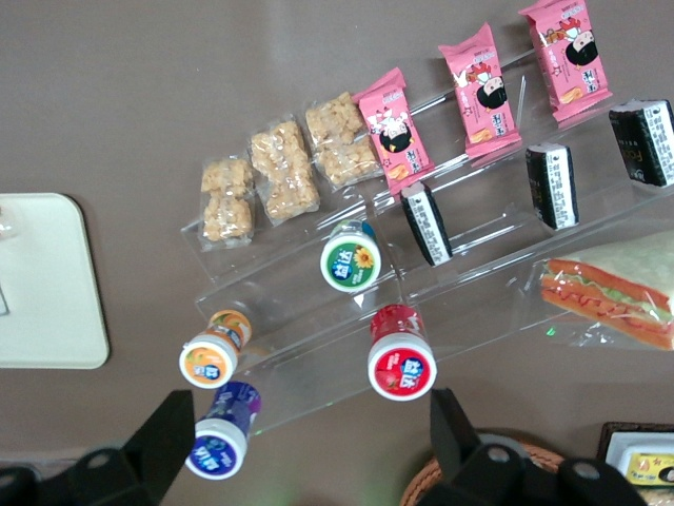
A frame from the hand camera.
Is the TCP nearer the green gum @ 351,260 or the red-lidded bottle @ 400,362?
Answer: The red-lidded bottle — that one's closer.
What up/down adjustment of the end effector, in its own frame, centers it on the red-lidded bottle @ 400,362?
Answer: The gripper should go 5.5 cm down.
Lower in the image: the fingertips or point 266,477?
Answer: Point 266,477 is lower in the image.
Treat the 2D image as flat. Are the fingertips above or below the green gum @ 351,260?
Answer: In the 2D image, the fingertips are below the green gum @ 351,260.
